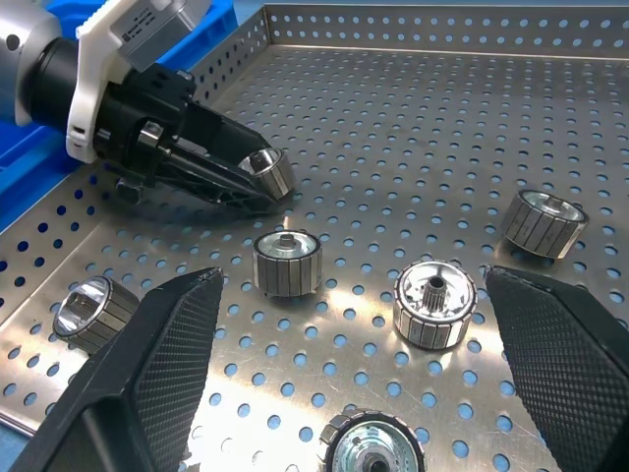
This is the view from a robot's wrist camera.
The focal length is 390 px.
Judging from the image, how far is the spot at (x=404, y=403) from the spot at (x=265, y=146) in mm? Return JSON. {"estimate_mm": 193}
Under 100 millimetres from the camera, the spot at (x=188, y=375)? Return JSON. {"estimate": true}
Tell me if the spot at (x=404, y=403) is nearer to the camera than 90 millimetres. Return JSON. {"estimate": false}
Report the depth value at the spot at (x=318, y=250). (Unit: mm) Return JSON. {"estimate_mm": 206}
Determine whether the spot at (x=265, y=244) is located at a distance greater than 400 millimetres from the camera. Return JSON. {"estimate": false}
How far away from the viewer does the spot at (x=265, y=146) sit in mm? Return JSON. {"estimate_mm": 282}
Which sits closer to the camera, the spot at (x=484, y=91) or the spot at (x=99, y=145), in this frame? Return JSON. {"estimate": "spot at (x=99, y=145)"}
